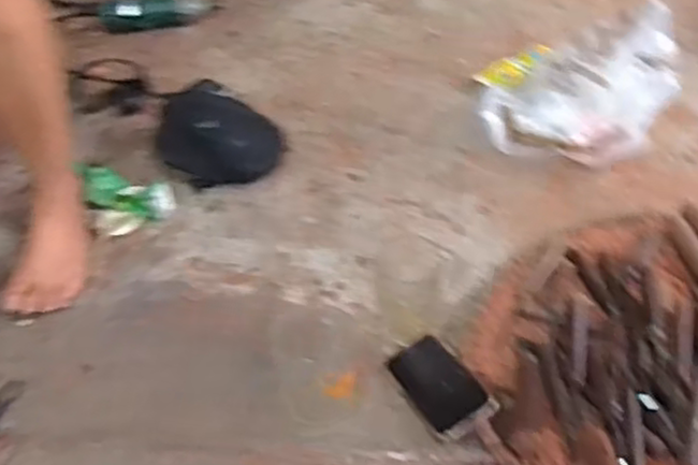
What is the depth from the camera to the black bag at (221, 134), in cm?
110.5
